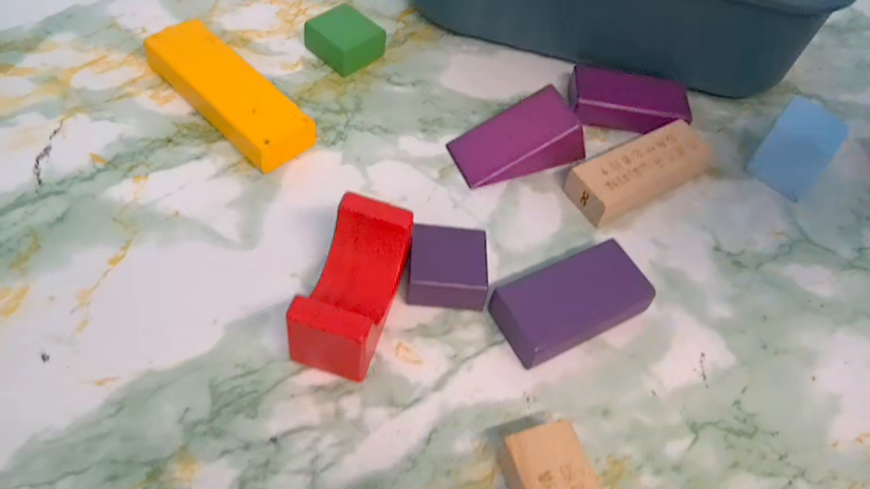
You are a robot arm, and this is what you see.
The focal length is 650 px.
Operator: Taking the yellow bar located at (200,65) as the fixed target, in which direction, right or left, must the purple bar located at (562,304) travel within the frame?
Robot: left
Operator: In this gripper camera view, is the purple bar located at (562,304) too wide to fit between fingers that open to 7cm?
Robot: no
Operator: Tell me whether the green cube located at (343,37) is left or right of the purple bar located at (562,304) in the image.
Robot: left
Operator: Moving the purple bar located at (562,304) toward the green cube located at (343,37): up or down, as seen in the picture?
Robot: up
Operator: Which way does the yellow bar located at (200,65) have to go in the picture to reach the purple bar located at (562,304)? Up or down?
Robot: down
